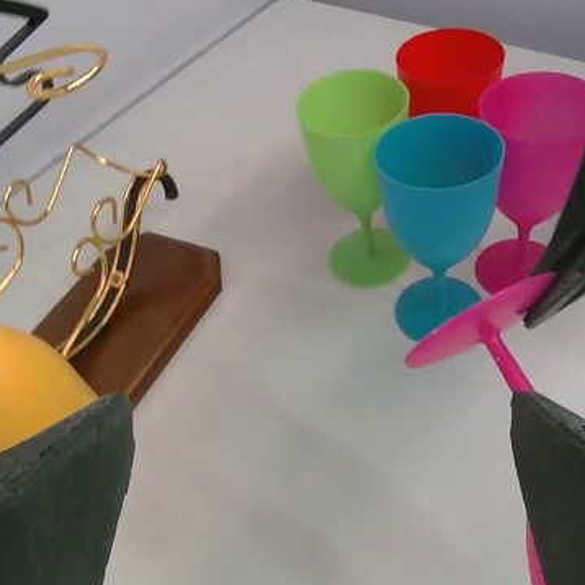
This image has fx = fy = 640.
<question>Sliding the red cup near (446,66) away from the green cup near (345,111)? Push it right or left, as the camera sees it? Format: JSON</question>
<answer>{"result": "right"}</answer>
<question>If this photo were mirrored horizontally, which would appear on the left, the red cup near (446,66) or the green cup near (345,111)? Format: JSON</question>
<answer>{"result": "the red cup"}</answer>
